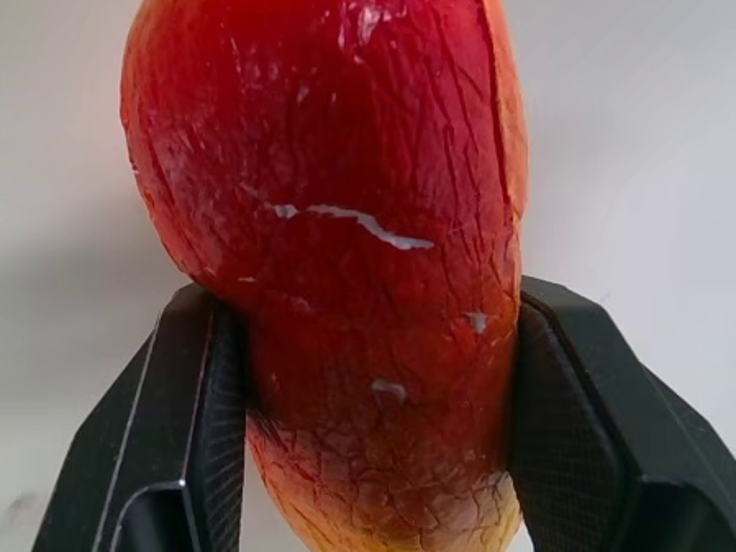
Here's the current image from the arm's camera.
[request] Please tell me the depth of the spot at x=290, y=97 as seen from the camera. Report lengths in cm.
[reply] 6.2 centimetres
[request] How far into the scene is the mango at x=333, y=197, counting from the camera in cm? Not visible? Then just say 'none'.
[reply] 6.4 centimetres
